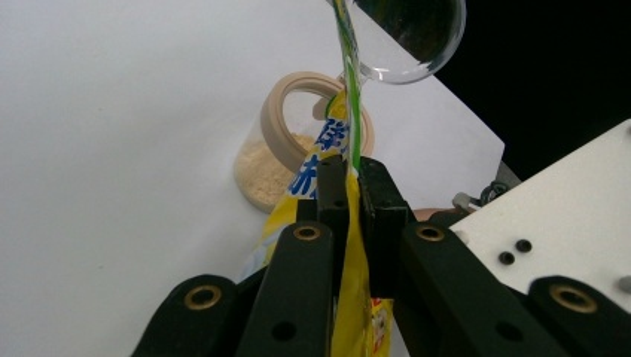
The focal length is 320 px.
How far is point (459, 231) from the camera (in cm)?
10.7
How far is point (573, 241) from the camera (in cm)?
10.3
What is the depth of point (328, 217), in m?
0.084
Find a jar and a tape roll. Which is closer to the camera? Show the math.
Jar: pixel (283, 159), depth ≈ 20.2 cm
Tape roll: pixel (311, 82), depth ≈ 22.8 cm
Compare the depths: 20.2 < 22.8
Closer to the camera: jar
